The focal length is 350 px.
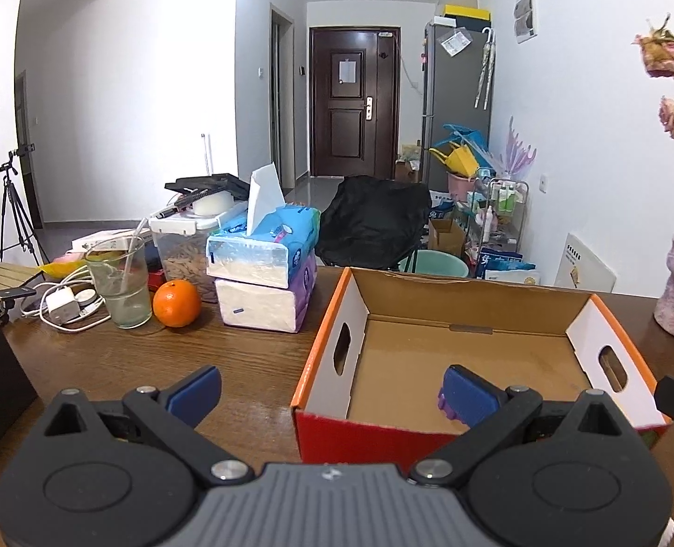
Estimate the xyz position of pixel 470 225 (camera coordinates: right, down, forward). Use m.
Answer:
(0.857, -0.312, 2.125)

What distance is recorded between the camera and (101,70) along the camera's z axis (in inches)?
88.57

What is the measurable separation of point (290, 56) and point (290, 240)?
155.71 inches

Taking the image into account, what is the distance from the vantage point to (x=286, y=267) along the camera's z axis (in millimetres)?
368

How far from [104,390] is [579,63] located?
1839 millimetres

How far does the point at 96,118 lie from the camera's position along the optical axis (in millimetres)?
2479

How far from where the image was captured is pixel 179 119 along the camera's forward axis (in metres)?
2.420

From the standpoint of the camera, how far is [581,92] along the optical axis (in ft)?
3.549

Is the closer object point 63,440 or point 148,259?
point 63,440

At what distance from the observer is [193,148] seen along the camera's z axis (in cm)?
252.2

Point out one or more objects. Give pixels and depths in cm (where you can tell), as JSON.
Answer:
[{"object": "drinking glass", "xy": [119, 286]}, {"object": "brown wooden table", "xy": [102, 363], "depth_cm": 34.3}]

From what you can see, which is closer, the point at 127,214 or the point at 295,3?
the point at 127,214

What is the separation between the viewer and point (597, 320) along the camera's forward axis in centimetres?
33.8

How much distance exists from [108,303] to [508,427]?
1.540 ft

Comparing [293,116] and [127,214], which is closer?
[127,214]

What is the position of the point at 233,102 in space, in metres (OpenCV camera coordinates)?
(-0.776, -1.291, 2.327)

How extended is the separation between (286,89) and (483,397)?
410.5 cm

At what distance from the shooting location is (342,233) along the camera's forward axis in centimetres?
166.5
